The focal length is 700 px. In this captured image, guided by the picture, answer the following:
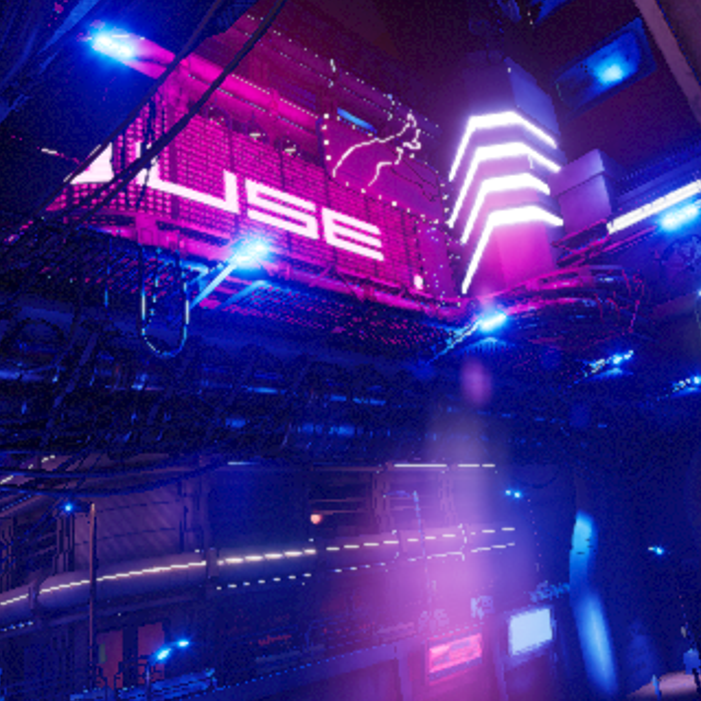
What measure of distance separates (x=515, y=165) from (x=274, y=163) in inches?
719

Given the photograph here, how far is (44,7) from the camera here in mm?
7386

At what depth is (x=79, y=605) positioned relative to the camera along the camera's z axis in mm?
26759

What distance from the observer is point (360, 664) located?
23831 mm

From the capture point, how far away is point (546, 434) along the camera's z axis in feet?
88.2

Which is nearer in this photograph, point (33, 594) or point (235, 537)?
point (33, 594)

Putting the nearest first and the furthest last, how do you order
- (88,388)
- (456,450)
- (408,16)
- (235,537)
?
(88,388) → (456,450) → (235,537) → (408,16)

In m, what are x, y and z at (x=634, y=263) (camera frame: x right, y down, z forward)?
(18.08, -5.50, 41.64)

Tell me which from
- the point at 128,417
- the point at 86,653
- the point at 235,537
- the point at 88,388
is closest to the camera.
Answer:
the point at 88,388

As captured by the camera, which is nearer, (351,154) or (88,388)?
(88,388)

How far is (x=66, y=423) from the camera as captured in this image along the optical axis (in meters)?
15.2

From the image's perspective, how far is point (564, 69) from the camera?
55.1 meters

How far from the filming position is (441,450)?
23196mm

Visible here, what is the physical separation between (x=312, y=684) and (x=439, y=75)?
53.0 metres

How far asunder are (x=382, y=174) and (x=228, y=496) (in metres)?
20.9

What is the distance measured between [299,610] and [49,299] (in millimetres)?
20521

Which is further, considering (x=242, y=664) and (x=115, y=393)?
(x=242, y=664)

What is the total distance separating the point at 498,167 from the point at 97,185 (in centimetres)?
2625

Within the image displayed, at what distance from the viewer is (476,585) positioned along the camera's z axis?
126 ft

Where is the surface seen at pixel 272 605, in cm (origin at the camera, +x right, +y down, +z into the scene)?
(-281, 1040, 3005)

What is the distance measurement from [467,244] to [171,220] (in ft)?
75.3

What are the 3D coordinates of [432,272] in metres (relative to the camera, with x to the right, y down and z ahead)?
(5.22, -4.68, 41.59)

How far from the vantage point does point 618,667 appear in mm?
30322
